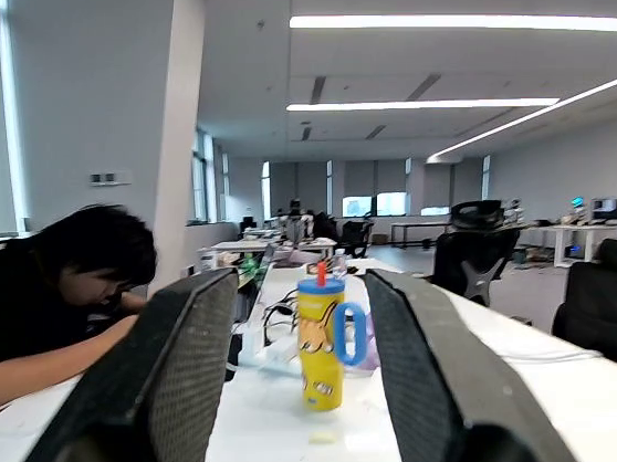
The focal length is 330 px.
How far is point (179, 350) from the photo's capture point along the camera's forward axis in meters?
0.062

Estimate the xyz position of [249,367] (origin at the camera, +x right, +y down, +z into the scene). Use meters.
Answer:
(-0.126, 0.290, 0.687)

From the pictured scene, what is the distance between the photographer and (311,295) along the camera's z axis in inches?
20.59

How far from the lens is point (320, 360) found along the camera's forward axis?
52.7 centimetres

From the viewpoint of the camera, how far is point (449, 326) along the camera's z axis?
2.56 inches

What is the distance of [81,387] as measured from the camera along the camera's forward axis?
52mm

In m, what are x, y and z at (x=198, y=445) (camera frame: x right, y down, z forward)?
(-0.024, 0.046, 0.068)

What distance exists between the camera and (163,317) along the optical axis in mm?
65

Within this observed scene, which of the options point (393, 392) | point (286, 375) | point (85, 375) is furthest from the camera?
point (286, 375)

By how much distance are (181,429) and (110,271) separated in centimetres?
89.7

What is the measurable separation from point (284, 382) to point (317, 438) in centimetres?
16.9

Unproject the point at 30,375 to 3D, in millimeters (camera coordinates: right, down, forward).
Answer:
(-518, 268, 589)

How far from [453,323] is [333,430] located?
19.59 inches

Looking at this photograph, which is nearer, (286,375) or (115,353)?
(115,353)

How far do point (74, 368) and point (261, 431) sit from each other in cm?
43.9

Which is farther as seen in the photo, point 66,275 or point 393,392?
point 66,275

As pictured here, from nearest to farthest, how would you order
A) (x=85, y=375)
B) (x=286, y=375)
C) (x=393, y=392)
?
(x=85, y=375)
(x=393, y=392)
(x=286, y=375)

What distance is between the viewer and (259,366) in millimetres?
673

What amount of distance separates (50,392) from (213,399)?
736 millimetres

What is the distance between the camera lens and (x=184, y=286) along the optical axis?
7.6cm

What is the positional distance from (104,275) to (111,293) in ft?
0.187

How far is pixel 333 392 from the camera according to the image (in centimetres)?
53.4
